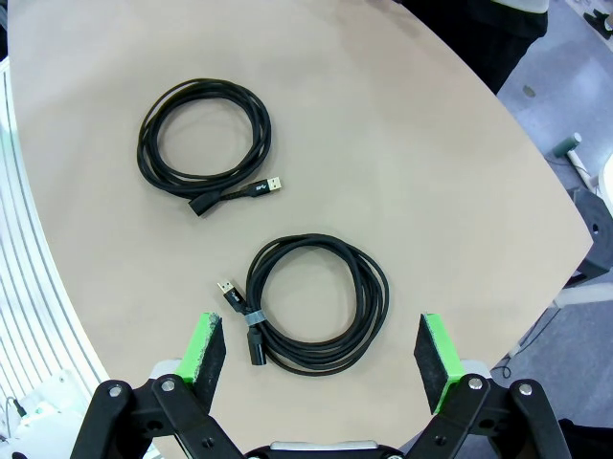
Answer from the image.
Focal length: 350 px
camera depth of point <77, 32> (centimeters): 41.2
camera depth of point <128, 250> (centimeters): 34.1
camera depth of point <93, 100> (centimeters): 38.1
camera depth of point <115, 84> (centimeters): 38.7
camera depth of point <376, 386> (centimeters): 32.2
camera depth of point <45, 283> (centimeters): 46.5
